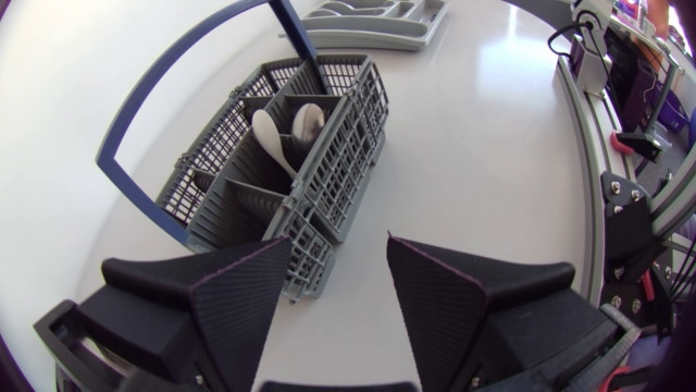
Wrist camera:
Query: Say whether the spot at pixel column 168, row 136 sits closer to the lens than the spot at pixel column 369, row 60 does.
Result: Nope.
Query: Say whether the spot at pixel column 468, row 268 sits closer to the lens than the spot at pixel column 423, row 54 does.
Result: Yep.
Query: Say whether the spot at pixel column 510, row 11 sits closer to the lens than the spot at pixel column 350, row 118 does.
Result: Nope.
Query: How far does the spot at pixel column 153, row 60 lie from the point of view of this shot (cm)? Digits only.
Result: 48.2
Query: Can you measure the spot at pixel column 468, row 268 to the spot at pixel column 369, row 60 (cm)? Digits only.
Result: 21.2
